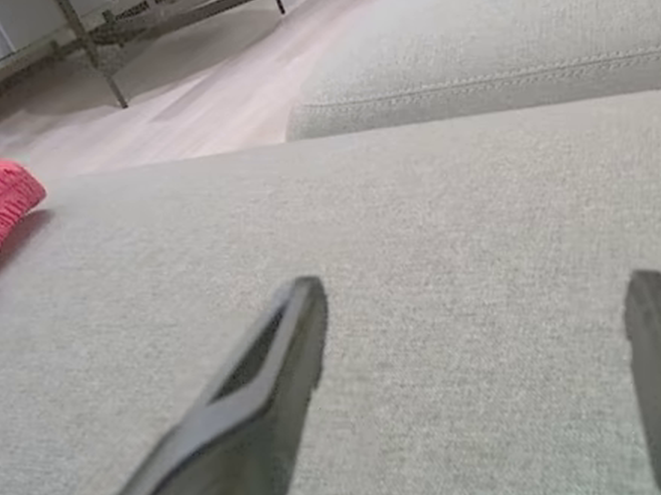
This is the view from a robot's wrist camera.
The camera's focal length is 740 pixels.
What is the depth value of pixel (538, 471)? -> 167 millimetres
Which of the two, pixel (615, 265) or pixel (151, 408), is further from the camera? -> Pixel (151, 408)
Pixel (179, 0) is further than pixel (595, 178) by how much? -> 3101 millimetres
